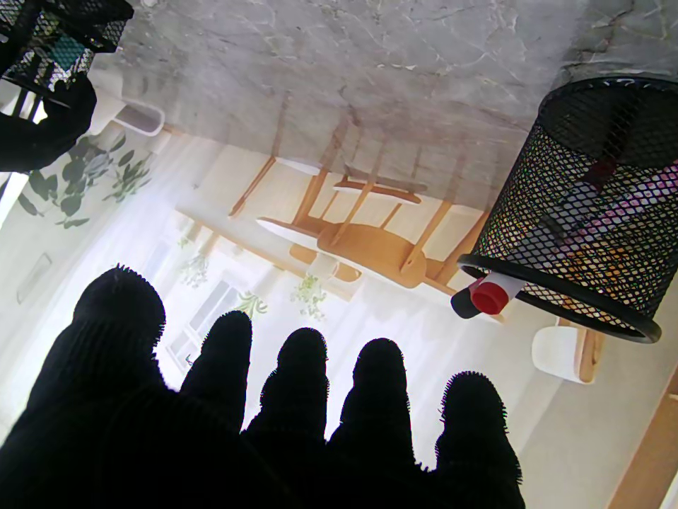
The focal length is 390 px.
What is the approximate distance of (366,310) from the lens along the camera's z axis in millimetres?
479

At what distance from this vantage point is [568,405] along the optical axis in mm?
363

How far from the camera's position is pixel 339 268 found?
0.527 meters

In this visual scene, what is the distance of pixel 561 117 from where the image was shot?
213 millimetres

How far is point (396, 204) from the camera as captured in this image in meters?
0.541

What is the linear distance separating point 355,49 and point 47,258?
105.1cm

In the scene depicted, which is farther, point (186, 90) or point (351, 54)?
point (186, 90)

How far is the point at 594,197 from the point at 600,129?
1.35 inches

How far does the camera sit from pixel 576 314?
239 millimetres

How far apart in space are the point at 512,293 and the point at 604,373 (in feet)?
0.812

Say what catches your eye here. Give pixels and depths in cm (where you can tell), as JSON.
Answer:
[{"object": "pink pen", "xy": [655, 187], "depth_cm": 18.7}, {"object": "round black mesh pen cup", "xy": [601, 204]}, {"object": "red-capped marker", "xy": [488, 295], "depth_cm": 18.3}]

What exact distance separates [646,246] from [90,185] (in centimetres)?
115.8

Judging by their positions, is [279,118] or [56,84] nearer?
[56,84]

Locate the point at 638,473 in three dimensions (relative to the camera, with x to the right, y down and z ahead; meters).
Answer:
(0.227, 0.168, 0.325)

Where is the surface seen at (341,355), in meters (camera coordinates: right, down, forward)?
(0.001, 0.121, 0.464)

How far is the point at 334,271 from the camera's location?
53.0 cm

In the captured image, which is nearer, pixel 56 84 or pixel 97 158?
pixel 56 84

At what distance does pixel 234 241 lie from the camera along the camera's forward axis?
687mm
